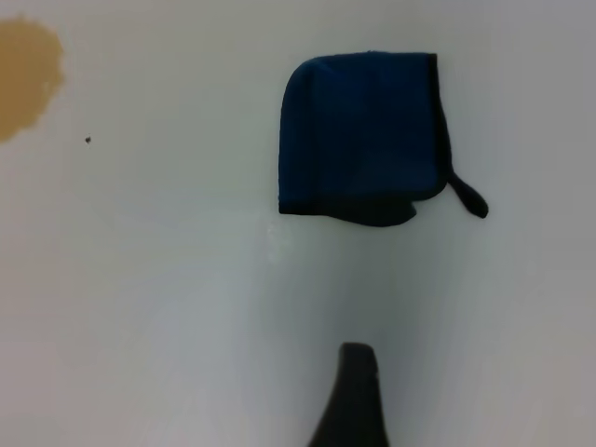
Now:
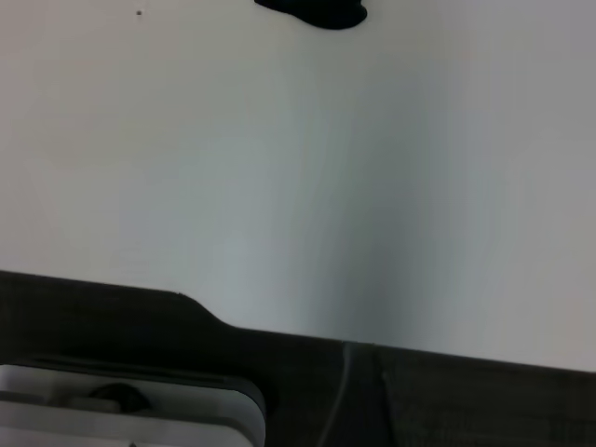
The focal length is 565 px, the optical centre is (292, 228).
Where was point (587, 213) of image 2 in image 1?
out of view
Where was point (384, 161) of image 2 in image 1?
[374, 342]
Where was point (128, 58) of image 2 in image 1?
[68, 195]
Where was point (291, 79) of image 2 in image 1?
[268, 234]
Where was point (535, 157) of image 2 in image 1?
[557, 350]
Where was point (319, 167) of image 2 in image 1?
[294, 344]
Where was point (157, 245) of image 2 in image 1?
[78, 434]
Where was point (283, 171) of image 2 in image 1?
[249, 347]
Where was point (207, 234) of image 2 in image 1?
[144, 422]
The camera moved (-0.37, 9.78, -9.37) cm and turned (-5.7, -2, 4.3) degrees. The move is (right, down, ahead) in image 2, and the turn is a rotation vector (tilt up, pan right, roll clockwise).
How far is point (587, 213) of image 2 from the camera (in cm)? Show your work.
In image 1: out of view, so can't triangulate
Depth by eye: about 52.3 cm
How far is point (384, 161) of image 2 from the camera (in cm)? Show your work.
In image 1: (374, 342)
Lens distortion: small
With the camera's turn undone = (374, 342) rotated by (5.7, 2, -4.3) degrees = (399, 278)
Parallax in y = 278 - 161 = 117 px
Pixels from centre = 278 - 228 = 50 px
Depth = (focal length * move down - pixels from centre * move ahead) / parallax = (565 * 9.78 - 50 * (-9.37)) / 117 = (5525.7 - (-468.5)) / 117 = 5994.2 / 117 = 51.2 cm
